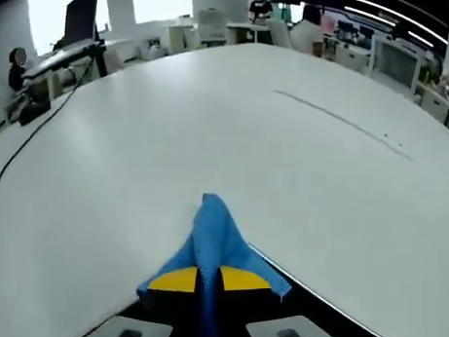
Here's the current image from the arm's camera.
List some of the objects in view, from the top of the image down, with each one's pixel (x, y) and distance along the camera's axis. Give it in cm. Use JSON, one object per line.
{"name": "office chair", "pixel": [210, 25], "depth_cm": 263.9}
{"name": "office chair", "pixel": [280, 32], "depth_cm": 138.7}

